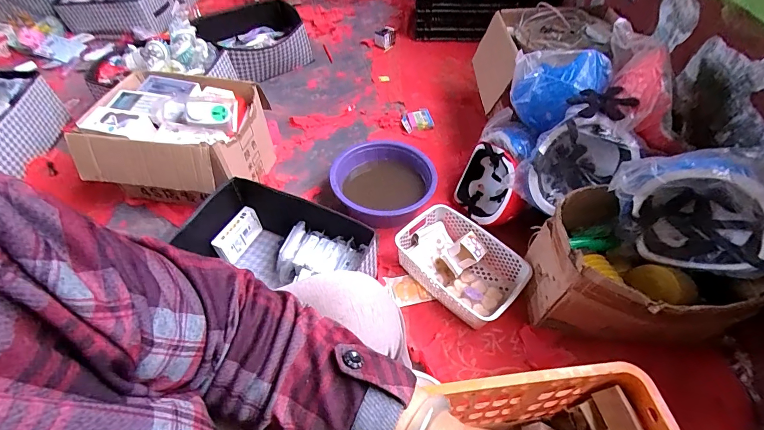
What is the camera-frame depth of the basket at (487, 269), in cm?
91.3
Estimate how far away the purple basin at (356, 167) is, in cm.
105.5
